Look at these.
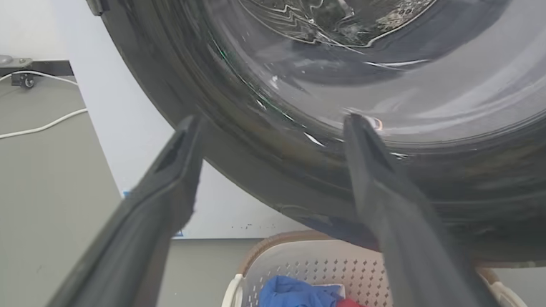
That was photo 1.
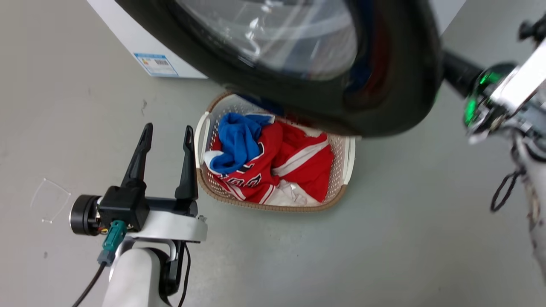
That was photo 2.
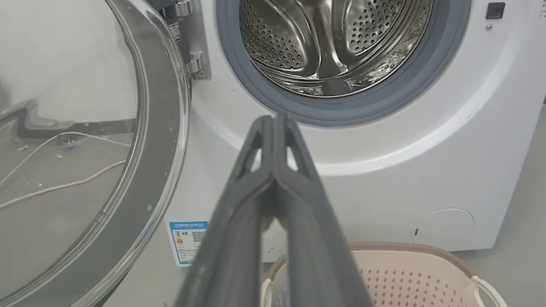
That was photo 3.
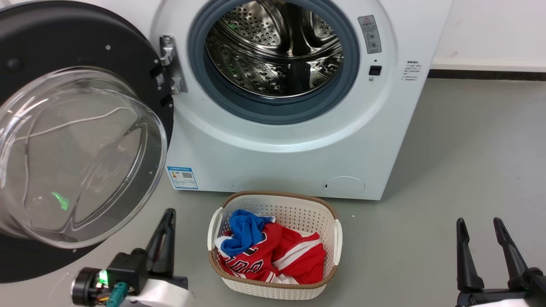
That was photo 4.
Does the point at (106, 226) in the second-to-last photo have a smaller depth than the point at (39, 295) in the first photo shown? yes
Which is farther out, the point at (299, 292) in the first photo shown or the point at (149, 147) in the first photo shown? the point at (149, 147) in the first photo shown
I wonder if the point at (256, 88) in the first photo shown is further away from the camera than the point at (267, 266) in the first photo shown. no
